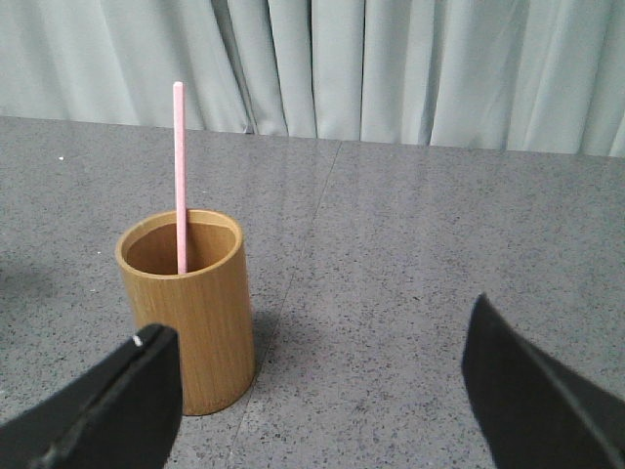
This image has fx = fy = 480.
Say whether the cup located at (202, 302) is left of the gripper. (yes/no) yes
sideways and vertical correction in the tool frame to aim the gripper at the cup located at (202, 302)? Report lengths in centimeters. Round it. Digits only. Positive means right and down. (-7, 8)
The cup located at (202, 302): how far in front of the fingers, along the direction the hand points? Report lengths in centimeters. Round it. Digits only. 17
